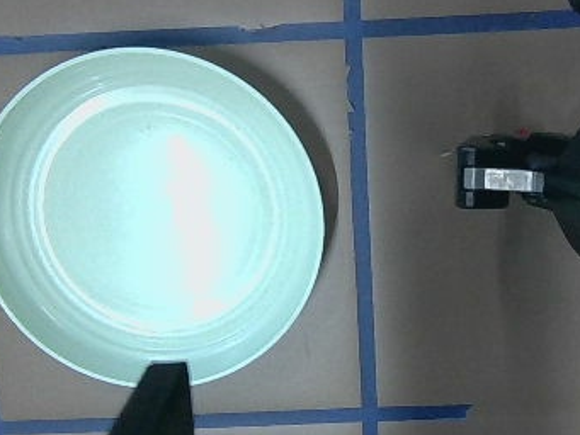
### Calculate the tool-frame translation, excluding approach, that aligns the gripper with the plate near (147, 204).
14.7 cm left, 3.1 cm down

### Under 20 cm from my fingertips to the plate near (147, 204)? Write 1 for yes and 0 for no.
0

